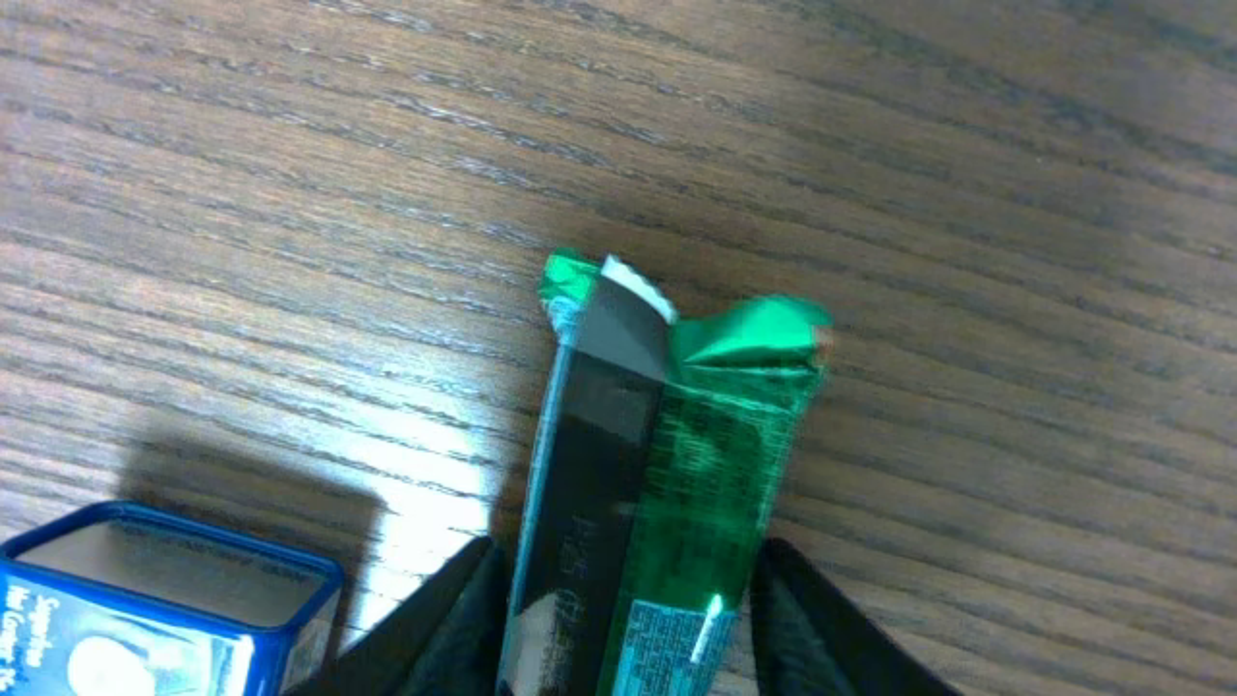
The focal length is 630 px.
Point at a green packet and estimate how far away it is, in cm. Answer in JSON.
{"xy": [681, 395], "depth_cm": 7.1}
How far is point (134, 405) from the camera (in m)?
0.098
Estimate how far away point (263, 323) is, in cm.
9.6
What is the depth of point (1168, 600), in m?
0.098
